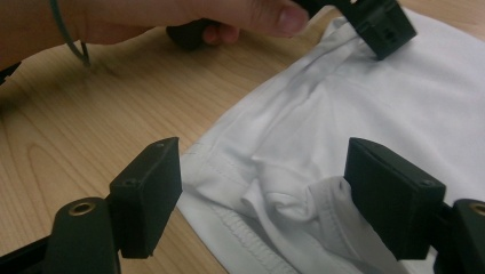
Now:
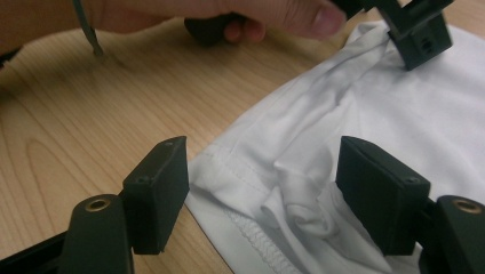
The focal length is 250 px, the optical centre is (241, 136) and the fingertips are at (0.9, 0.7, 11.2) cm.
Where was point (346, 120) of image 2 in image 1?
[317, 111]
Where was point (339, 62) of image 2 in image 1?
[315, 58]
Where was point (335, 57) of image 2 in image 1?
[311, 53]
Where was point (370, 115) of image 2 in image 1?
[340, 106]
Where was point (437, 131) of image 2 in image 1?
[404, 118]
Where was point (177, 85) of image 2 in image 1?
[162, 87]
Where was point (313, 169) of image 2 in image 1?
[289, 159]
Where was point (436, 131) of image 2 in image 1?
[403, 118]
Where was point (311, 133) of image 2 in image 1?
[284, 125]
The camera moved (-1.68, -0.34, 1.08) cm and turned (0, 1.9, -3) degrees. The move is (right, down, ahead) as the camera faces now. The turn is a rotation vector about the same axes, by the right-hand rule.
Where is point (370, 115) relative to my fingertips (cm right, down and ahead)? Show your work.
In image 1: (340, 106)
Lens distortion: small
Without the rotation = (340, 106) rotated by (0, -1.9, 3) degrees = (332, 111)
Parallax in x = 332 - 370 = -38 px
Pixels from centre = 332 - 241 = 91 px
Depth = (focal length * move right - pixels from centre * move ahead) / parallax = (250 * (-1.68) - 91 * 1.08) / (-38) = (-420 - 98.28) / (-38) = -518.28 / (-38) = 13.6 cm
Right of the camera = (x - centre x) * depth / focal length = (370 - 241) * 13.6 / 250 = 7.0 cm
Down from the camera = (y - centre y) * depth / focal length = (115 - 136) * 13.6 / 250 = -1.1 cm
From the fingertips = (right, down, depth) - fingertips = (7.0, -1.1, 13.6) - (0.9, 0.7, 11.2) = (6.1, -1.8, 2.4) cm
Between the fingers? no
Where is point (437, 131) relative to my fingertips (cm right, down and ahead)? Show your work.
In image 1: (404, 118)
Lens distortion: small
Without the rotation = (404, 118) rotated by (0, -1.9, 3) degrees = (393, 127)
Parallax in x = 393 - 437 = -44 px
Pixels from centre = 393 - 241 = 152 px
Depth = (focal length * move right - pixels from centre * move ahead) / parallax = (250 * (-1.68) - 152 * 1.08) / (-44) = (-420 - 164.16) / (-44) = -584.16 / (-44) = 13.3 cm
Right of the camera = (x - centre x) * depth / focal length = (437 - 241) * 13.3 / 250 = 10.4 cm
Down from the camera = (y - centre y) * depth / focal length = (131 - 136) * 13.3 / 250 = -0.3 cm
From the fingertips = (right, down, depth) - fingertips = (10.4, -0.3, 13.3) - (0.9, 0.7, 11.2) = (9.5, -1.0, 2.1) cm
Between the fingers? no
